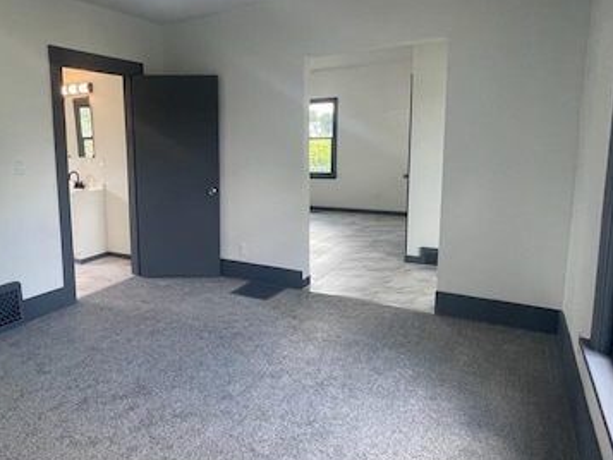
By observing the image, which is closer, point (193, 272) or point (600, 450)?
point (600, 450)

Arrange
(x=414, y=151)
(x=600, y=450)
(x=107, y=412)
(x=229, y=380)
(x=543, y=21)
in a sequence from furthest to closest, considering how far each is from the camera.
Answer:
(x=414, y=151) → (x=543, y=21) → (x=229, y=380) → (x=107, y=412) → (x=600, y=450)

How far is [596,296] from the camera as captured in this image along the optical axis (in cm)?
228

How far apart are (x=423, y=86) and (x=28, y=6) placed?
149 inches

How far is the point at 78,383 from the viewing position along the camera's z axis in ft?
8.17

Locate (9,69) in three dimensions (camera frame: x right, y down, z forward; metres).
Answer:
(-2.21, -1.20, 2.97)

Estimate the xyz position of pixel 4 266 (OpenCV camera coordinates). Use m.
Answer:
(-2.30, 0.28, 3.10)

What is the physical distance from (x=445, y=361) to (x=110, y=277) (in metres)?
3.24

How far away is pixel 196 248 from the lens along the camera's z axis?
4.52m

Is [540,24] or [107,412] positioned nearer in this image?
[107,412]

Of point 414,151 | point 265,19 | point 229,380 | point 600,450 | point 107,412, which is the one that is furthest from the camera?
point 414,151

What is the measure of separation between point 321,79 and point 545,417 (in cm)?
739

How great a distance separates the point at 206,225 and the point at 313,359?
2.07 m

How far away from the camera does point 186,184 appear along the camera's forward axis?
4.37m

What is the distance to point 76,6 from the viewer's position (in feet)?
11.3

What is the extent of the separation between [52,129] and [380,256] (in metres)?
3.89

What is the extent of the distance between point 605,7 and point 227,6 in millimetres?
2757

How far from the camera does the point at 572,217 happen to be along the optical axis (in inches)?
129

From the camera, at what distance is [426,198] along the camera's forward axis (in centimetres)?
514

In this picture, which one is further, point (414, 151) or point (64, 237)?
point (414, 151)

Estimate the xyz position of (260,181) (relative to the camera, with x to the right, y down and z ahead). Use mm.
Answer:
(-477, -481, 4301)

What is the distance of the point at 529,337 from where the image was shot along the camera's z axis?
11.2 feet

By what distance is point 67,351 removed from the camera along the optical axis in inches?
112
